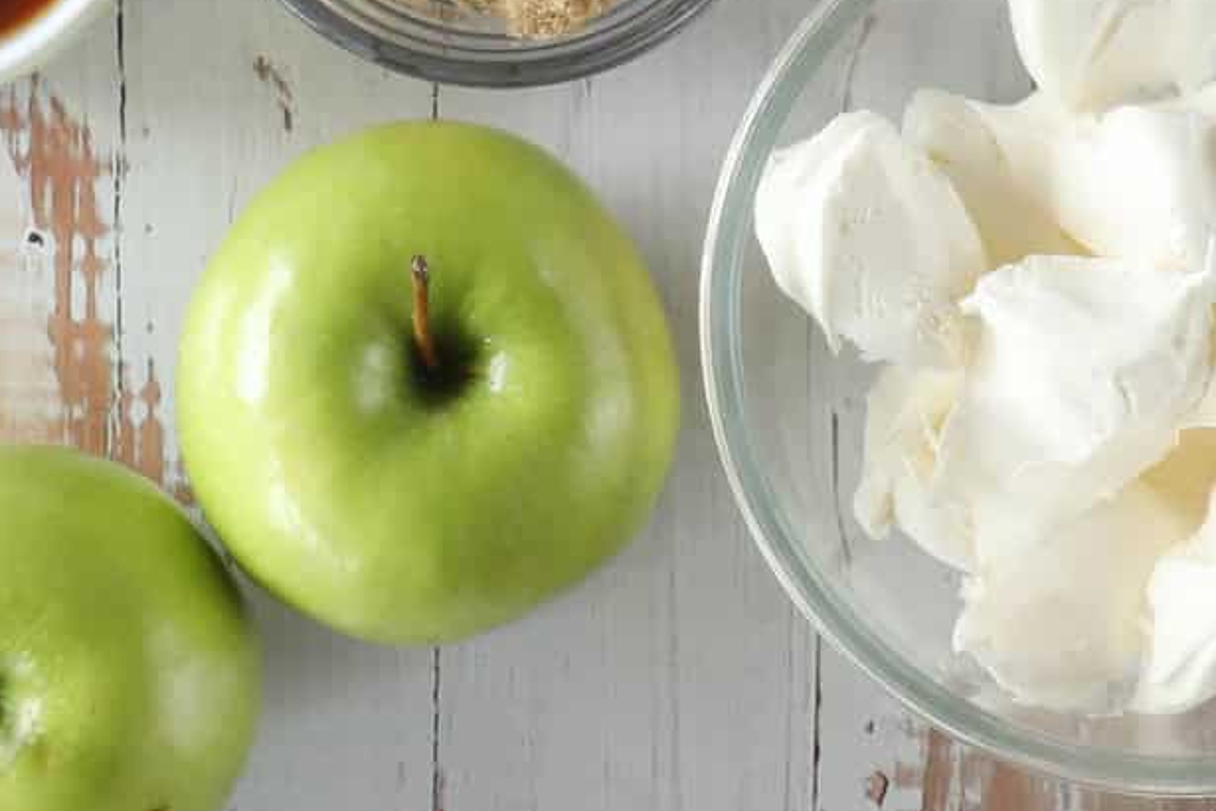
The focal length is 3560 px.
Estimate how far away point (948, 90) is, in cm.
53.1
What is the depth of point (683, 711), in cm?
57.2
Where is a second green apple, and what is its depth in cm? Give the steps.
Pixel: (426, 380)
Edge pixels: (380, 637), (473, 125)
Size in pixels = √((473 − 380)² + (637 − 125)²) = 520 px
Physical size ≈ 7.6 cm
Depth = focal length × physical size ÷ size in pixels = 3560 × 7.6 ÷ 520 = 52.0 cm
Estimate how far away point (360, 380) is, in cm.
51.7
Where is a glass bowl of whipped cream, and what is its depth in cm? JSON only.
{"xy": [1177, 325], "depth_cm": 49.2}
